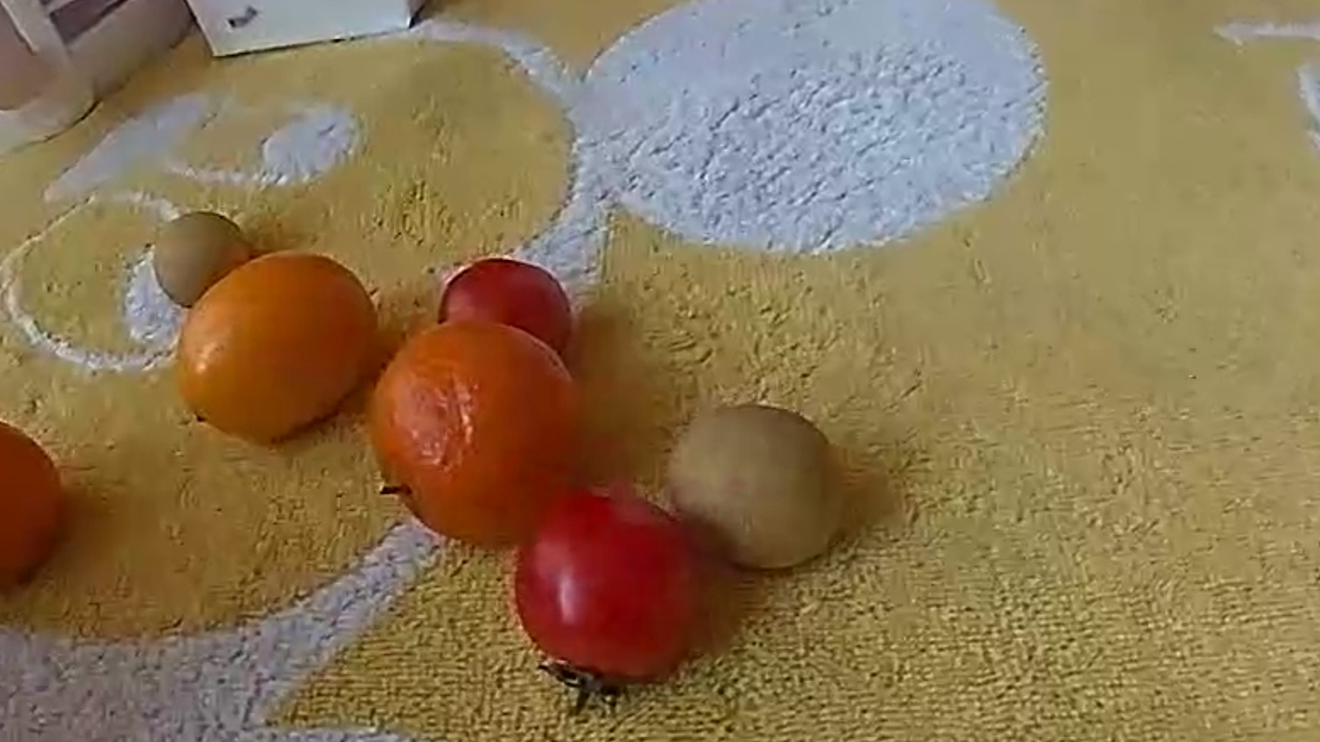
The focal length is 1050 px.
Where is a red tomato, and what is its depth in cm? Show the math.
Position in the image: (607, 573)
Edge pixels: (585, 675), (626, 493)
Size in pixels = √((626 - 585)² + (675 - 493)²) = 187 px
Real size ≈ 2.9 cm
Depth = focal length · real size / size in pixels = 1050 · 2.9 / 187 = 16.3 cm
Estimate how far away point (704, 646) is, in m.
0.170
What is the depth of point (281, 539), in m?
0.207
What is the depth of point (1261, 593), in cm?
14.8
